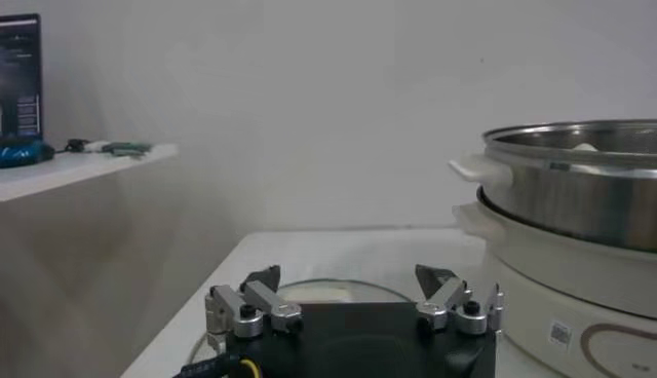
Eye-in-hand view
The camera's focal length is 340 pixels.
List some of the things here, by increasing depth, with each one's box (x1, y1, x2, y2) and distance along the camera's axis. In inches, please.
- stainless steel steamer pot: [450, 119, 657, 253]; 10.2 in
- white electric cooker: [450, 120, 657, 378]; 11.0 in
- blue object: [0, 141, 55, 168]; 17.7 in

